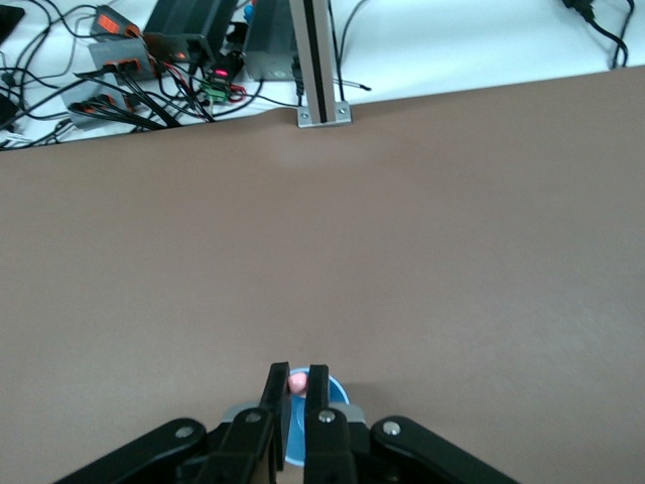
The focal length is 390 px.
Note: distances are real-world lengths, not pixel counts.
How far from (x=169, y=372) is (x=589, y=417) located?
46.5 cm

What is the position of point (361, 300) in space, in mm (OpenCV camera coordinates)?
(44, 70, 476)

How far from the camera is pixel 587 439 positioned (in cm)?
39.7

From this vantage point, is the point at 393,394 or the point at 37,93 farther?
the point at 37,93

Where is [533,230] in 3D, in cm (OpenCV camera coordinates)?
(26.5, -1.7, 49.2)

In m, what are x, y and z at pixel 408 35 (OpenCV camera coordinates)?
(0.141, -0.351, 0.655)

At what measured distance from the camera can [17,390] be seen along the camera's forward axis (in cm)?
46.8

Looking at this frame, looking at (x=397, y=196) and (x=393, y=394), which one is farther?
(x=397, y=196)

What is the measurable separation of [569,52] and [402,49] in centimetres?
25.9

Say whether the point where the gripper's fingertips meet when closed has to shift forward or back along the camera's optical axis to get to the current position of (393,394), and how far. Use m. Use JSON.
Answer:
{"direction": "forward", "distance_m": 0.266}

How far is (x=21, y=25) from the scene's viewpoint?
30.33 inches

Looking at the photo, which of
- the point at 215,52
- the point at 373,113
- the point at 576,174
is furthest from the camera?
the point at 215,52

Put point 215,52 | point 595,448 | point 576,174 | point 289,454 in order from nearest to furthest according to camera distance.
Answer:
1. point 289,454
2. point 595,448
3. point 576,174
4. point 215,52

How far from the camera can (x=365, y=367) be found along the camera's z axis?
44.4 cm

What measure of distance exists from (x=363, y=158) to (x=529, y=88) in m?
0.277

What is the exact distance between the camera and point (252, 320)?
47.7 cm

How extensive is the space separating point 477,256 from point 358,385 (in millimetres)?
215

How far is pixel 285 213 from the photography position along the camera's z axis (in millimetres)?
533

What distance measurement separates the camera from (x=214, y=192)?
21.95 inches

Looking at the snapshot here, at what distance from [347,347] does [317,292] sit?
0.075m

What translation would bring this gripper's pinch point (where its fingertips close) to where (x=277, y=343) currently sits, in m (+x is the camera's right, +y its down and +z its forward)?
(-0.046, 0.059, 0.299)

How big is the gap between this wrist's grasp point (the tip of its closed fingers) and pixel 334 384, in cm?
19.6

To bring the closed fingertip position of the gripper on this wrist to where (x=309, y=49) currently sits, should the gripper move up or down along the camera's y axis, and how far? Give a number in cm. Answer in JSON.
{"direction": "up", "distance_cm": 28.8}

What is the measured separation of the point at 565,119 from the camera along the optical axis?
553mm

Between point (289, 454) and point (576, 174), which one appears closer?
point (289, 454)

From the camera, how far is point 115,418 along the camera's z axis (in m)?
0.444

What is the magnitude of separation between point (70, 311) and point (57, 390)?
98mm
